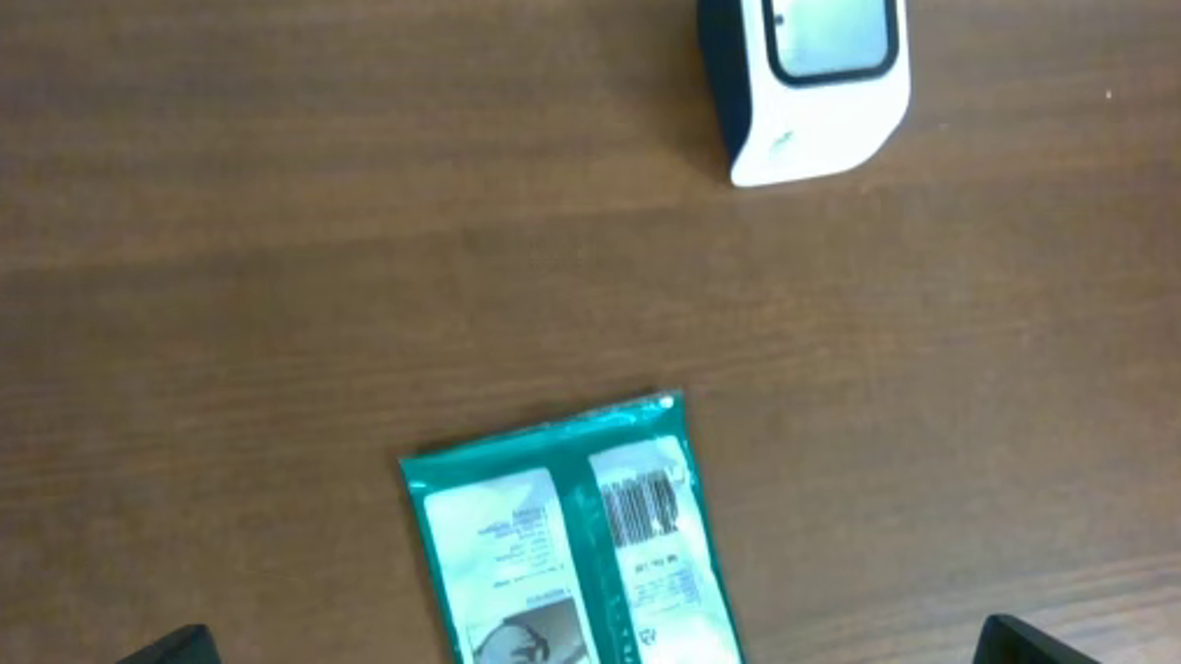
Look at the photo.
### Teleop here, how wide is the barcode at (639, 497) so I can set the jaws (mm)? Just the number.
34

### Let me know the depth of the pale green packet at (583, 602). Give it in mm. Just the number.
355

